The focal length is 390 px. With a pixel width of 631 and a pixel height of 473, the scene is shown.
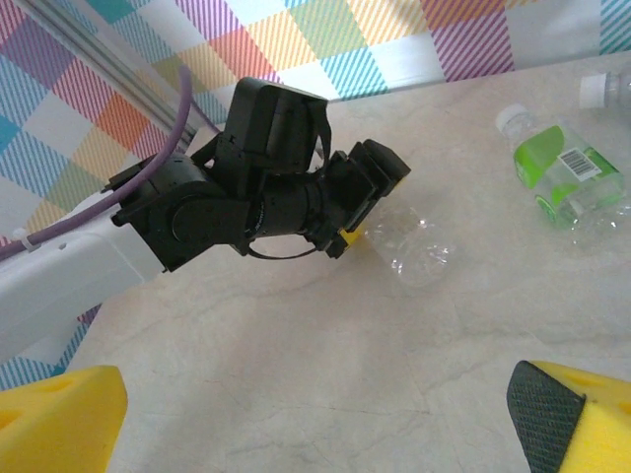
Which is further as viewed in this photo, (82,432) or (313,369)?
(313,369)

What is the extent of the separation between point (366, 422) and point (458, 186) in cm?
27.4

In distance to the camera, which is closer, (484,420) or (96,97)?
(484,420)

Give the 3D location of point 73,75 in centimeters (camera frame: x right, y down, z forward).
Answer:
(-44.5, -30.5, 71.9)

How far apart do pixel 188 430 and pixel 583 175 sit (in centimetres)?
49.7

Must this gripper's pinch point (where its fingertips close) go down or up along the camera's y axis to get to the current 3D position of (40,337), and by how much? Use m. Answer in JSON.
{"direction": "down", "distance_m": 0.031}

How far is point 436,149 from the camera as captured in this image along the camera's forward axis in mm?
488

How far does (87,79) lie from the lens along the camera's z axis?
0.739m

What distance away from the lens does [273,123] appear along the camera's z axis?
276 millimetres

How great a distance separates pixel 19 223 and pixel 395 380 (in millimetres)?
673

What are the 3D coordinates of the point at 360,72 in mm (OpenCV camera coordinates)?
(75, -250, 583)

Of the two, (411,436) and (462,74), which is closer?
(411,436)

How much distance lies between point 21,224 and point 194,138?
0.368 m

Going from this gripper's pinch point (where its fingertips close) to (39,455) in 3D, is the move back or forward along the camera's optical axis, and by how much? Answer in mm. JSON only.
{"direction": "back", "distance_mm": 27}

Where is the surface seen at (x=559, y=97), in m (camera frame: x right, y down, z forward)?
(0.281, -0.159, 0.433)

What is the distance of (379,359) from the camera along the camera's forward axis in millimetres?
393

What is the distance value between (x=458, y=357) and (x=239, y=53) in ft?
1.842

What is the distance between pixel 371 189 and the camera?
1.159 ft

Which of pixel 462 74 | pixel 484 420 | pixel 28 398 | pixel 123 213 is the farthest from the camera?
pixel 462 74

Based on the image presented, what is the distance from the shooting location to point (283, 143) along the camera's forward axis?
0.921ft

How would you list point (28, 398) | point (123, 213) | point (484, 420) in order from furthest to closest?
point (484, 420) → point (123, 213) → point (28, 398)

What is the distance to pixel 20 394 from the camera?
74 mm

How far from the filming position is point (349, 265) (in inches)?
18.51

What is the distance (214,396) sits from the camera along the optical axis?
47.8cm

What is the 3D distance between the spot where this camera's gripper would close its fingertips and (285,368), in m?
0.372

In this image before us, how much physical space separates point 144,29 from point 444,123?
52.8 cm

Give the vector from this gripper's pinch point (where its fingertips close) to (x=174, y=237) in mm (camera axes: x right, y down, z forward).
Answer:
(-95, -35, 171)
